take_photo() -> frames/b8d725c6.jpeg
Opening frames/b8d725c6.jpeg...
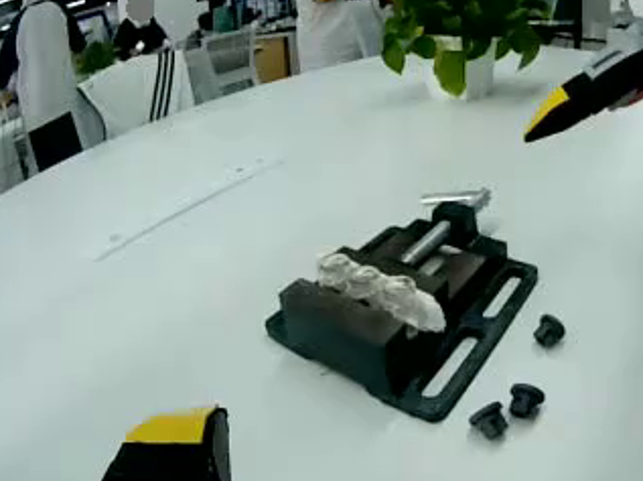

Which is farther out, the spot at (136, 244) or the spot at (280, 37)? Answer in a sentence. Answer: Of the spot at (136, 244) and the spot at (280, 37), the one sitting further away is the spot at (280, 37).
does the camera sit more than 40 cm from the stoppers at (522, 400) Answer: no
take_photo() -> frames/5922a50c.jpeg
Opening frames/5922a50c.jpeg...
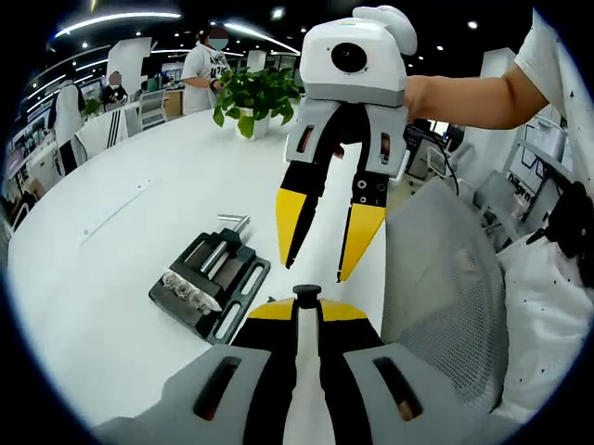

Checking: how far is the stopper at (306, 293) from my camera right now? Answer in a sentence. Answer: Looking through the camera, the stopper at (306, 293) is about 12.3 cm away.
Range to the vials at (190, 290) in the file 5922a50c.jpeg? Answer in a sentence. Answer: The vials at (190, 290) in the file 5922a50c.jpeg appears at a camera distance of 18.7 cm.
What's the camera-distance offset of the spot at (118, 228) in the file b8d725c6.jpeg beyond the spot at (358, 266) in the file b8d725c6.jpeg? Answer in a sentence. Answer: Subtracting the depth of the spot at (358, 266) in the file b8d725c6.jpeg from that of the spot at (118, 228) in the file b8d725c6.jpeg gives 24.6 cm.
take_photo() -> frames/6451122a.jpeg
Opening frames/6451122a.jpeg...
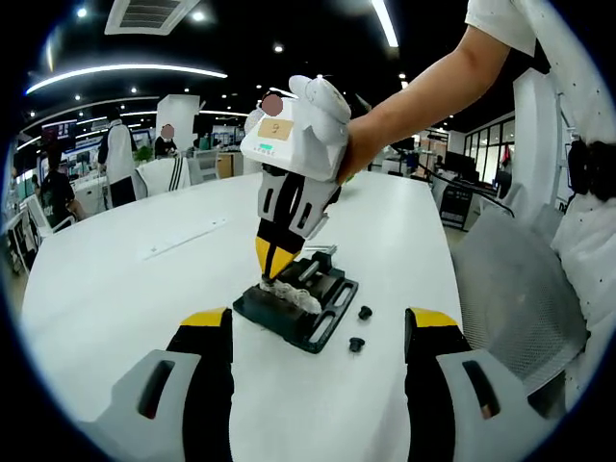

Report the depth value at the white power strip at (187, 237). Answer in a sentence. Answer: The distance from the camera to the white power strip at (187, 237) is 44.2 cm.
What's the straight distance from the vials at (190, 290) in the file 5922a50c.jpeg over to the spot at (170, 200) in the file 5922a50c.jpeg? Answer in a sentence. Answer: As the crow flies, the vials at (190, 290) in the file 5922a50c.jpeg to the spot at (170, 200) in the file 5922a50c.jpeg is 28.0 cm.
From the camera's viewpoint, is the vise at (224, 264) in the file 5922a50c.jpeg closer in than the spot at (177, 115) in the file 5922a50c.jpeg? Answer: yes
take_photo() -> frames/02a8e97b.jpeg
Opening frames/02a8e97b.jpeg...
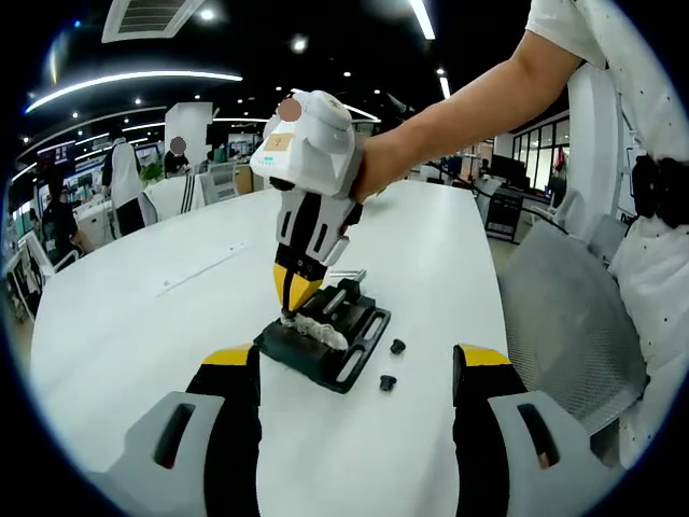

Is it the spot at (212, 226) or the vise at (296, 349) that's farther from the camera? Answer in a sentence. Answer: Ranking the spot at (212, 226) and the vise at (296, 349) by depth, the farther comes out as the spot at (212, 226).
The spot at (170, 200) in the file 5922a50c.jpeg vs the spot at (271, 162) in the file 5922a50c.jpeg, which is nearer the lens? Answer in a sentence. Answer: Measured from the camera, the closer of the spot at (170, 200) in the file 5922a50c.jpeg and the spot at (271, 162) in the file 5922a50c.jpeg is the spot at (170, 200) in the file 5922a50c.jpeg.
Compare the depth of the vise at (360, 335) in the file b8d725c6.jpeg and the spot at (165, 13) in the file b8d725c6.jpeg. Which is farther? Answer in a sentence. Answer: Depth comparison of the vise at (360, 335) in the file b8d725c6.jpeg and the spot at (165, 13) in the file b8d725c6.jpeg: the farther is the spot at (165, 13) in the file b8d725c6.jpeg.
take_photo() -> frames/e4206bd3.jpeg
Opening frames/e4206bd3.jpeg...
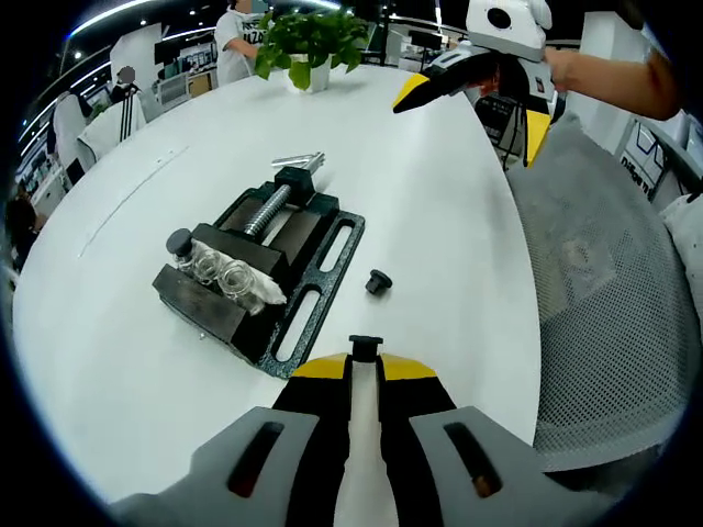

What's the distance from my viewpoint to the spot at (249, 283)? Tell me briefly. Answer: The spot at (249, 283) sits 11.4 cm from the camera.
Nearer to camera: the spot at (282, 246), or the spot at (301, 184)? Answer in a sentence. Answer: Of the spot at (282, 246) and the spot at (301, 184), the one in front from the camera's view is the spot at (282, 246).
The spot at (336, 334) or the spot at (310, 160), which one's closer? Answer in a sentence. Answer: Between the spot at (336, 334) and the spot at (310, 160), the nearer to the camera turns out to be the spot at (336, 334).
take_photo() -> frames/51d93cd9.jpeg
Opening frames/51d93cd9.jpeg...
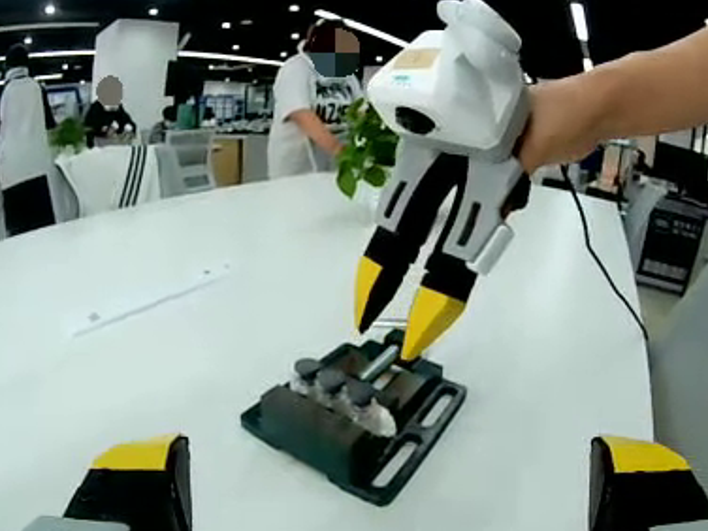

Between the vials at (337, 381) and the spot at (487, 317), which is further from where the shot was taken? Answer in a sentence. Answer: Of the spot at (487, 317) and the vials at (337, 381), the one farther from the camera is the spot at (487, 317).
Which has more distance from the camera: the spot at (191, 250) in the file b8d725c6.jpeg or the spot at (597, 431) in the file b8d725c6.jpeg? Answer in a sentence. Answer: Measured from the camera, the farther of the spot at (597, 431) in the file b8d725c6.jpeg and the spot at (191, 250) in the file b8d725c6.jpeg is the spot at (191, 250) in the file b8d725c6.jpeg.
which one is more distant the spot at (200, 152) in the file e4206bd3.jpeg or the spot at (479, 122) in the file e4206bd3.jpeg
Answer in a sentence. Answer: Of the spot at (200, 152) in the file e4206bd3.jpeg and the spot at (479, 122) in the file e4206bd3.jpeg, the camera is farther from the spot at (479, 122) in the file e4206bd3.jpeg.
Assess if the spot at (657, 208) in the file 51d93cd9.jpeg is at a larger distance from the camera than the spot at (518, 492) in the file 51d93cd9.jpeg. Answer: yes
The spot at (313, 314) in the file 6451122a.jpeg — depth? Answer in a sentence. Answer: Measured from the camera, the spot at (313, 314) in the file 6451122a.jpeg is 23.1 cm away.
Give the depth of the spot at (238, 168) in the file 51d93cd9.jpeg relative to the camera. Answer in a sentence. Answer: In camera coordinates, the spot at (238, 168) in the file 51d93cd9.jpeg has a depth of 508.8 cm.
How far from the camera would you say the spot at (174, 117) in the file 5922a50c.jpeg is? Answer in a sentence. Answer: From the lens, the spot at (174, 117) in the file 5922a50c.jpeg is about 355.8 cm away.
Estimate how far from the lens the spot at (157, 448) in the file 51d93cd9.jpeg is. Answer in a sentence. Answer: The spot at (157, 448) in the file 51d93cd9.jpeg sits 8.9 cm from the camera.
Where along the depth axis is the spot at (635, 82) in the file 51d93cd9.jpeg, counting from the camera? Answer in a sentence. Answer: The z-distance from the camera to the spot at (635, 82) in the file 51d93cd9.jpeg is 18.7 cm.
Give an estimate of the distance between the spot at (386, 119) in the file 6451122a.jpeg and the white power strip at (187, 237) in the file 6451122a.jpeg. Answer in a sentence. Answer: The real-world distance between the spot at (386, 119) in the file 6451122a.jpeg and the white power strip at (187, 237) in the file 6451122a.jpeg is approximately 49.5 cm.
